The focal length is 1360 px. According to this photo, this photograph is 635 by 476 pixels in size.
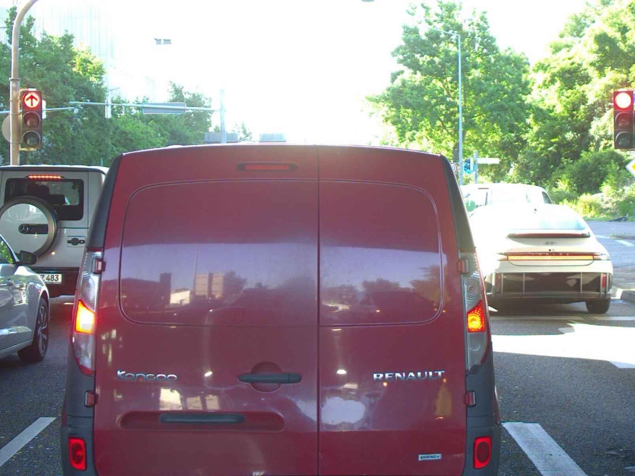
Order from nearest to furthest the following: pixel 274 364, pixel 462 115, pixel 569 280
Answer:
pixel 274 364
pixel 569 280
pixel 462 115

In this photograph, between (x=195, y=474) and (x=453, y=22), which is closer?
(x=195, y=474)

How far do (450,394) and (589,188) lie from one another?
7505 centimetres

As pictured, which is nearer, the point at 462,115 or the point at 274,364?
the point at 274,364

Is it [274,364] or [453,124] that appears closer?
[274,364]

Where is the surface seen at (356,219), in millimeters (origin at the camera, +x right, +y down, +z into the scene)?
(146, -67, 5090)

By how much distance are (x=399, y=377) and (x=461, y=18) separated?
2794 inches

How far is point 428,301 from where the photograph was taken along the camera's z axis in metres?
5.11

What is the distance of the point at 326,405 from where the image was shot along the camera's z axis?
5101 mm

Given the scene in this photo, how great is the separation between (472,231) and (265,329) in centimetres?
86

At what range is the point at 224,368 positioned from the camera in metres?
5.03

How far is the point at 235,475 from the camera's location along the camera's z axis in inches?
200

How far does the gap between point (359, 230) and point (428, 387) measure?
642 millimetres

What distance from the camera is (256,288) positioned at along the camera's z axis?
5.07 m

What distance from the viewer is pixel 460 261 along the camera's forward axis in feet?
16.9

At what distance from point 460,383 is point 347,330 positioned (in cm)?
48

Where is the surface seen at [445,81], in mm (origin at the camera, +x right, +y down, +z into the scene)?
(6842, -8344, 72743)

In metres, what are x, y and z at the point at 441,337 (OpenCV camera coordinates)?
(0.47, 0.37, 5.11)

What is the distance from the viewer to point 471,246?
16.8 ft

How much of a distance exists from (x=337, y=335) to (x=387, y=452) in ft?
1.55

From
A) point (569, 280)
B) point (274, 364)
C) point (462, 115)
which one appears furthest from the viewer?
point (462, 115)

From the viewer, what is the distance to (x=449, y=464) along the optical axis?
5.14 m

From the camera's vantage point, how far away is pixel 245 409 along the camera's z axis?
5.07m
